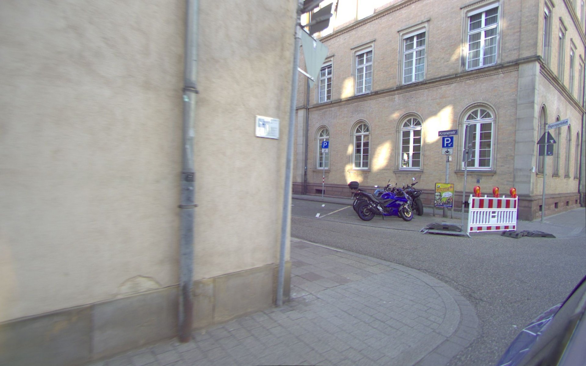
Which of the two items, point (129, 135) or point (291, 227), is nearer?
point (129, 135)

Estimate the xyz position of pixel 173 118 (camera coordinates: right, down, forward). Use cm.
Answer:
(-100, -51, 263)

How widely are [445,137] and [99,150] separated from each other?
38.6 feet

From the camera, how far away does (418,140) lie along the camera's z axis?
18.6 metres

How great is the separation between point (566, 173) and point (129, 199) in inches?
811

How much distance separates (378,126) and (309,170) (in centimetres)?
586

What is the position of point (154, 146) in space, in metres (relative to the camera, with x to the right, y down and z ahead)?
(-1.13, -0.26, 2.54)

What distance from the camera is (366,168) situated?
17.0m

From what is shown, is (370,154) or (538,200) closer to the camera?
(538,200)

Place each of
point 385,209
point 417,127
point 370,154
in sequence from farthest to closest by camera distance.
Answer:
point 370,154 > point 417,127 > point 385,209

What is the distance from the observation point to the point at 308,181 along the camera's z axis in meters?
20.7

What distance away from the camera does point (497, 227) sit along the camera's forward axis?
8.51m

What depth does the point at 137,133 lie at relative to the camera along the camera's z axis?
8.02 feet

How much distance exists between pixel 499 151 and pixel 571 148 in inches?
342

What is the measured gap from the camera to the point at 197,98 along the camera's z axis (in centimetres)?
274

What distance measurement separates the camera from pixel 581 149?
61.7 ft

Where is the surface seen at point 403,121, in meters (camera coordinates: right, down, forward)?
(5.87, -2.87, 15.56)

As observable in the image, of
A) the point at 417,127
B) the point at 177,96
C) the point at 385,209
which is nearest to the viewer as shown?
the point at 177,96

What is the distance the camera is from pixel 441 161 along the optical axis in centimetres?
1400

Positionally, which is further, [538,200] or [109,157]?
[538,200]

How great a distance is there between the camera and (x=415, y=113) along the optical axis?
15.1 metres

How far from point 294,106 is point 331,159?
15806mm

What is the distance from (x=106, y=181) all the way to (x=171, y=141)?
0.59 m
